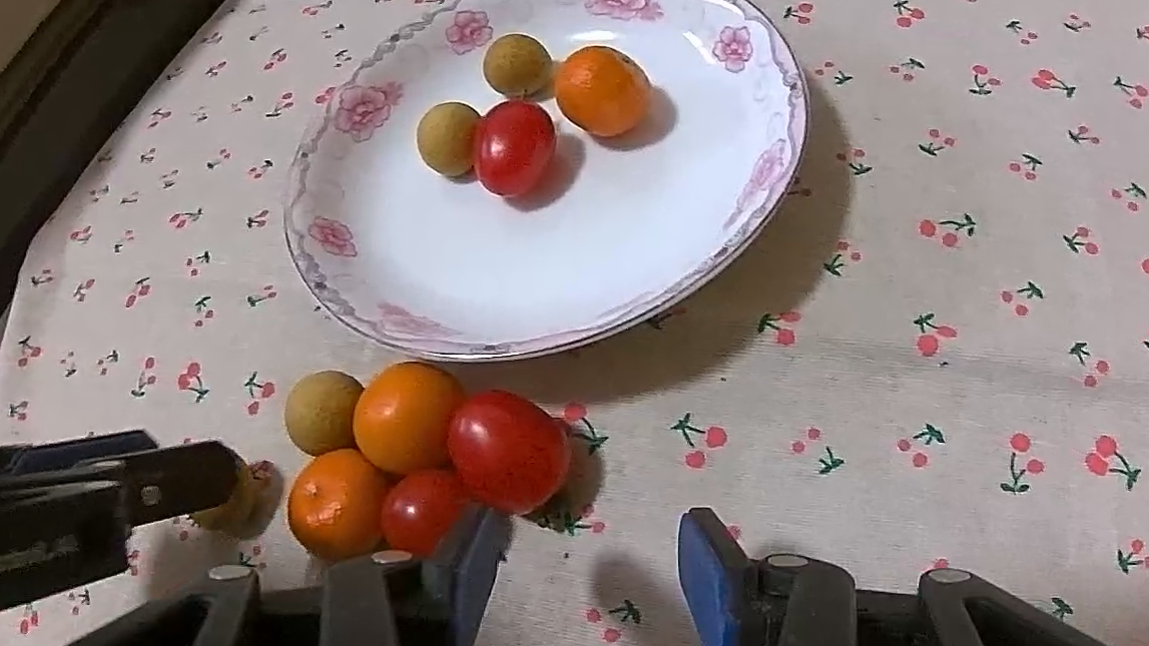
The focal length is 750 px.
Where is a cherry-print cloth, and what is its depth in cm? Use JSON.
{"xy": [1026, 335], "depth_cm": 20.4}
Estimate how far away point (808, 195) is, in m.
0.247
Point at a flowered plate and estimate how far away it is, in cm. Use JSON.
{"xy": [436, 266], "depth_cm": 26.2}
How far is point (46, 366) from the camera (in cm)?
30.2
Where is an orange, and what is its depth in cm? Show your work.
Location: (403, 412)
Endpoints: (391, 472), (420, 362)
Size in pixels = sqrt((420 - 391)^2 + (472 - 362)^2) = 114 px
Real size: about 3.4 cm
Depth = focal length * real size / size in pixels = 750 * 3.4 / 114 = 22.4 cm
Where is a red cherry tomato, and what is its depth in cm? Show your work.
Location: (508, 448)
Endpoints: (450, 423), (564, 480)
Size in pixels = sqrt((564 - 450)^2 + (480 - 423)^2) = 127 px
Real size: about 3.6 cm
Depth = focal length * real size / size in pixels = 750 * 3.6 / 127 = 21.3 cm
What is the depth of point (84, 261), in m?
0.328
